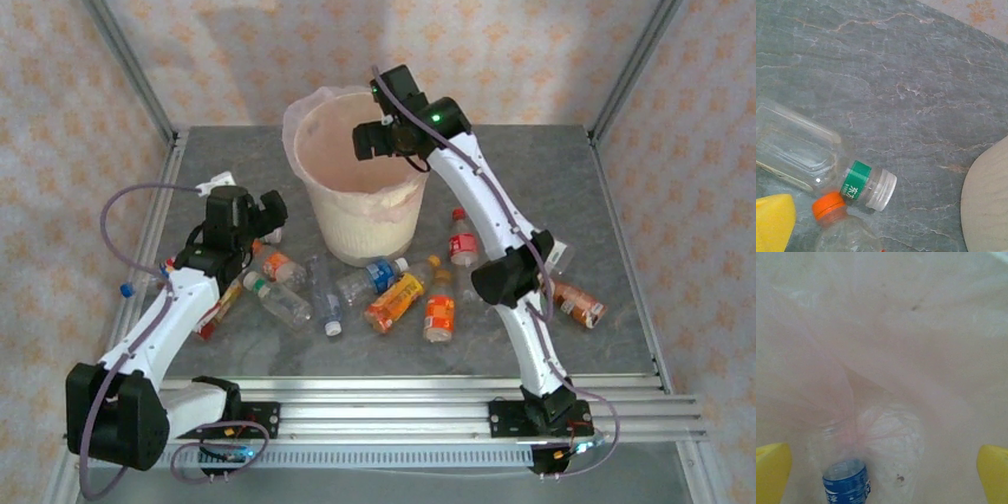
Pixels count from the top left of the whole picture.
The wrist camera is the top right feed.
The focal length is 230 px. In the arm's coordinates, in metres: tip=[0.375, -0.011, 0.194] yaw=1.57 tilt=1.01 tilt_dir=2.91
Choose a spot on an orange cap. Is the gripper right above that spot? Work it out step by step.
Orange cap: at (830, 208)
Spot straight below the gripper: (856, 225)
Gap right in the picture ≈ -0.025 m
Gap up in the picture ≈ 0.015 m
Picture right, in the arm's axes = (cos(yaw), sin(yaw)) = (cos(1.57), sin(1.57)) = (0.001, 1.000)
Picture up, in the arm's axes = (-sin(yaw), cos(yaw)) = (-1.000, 0.001)
Move = gap right × picture right + gap up × picture up = -0.025 × (0.001, 1.000) + 0.015 × (-1.000, 0.001) = (-0.015, -0.025) m
New position = tip + move = (0.375, -0.011) + (-0.015, -0.025) = (0.360, -0.036) m
Distance to move = √((-0.015)² + (-0.025)²) = 0.029 m
Lined up (within 0.02 m)? 0.029 ≥ 0.02, so no
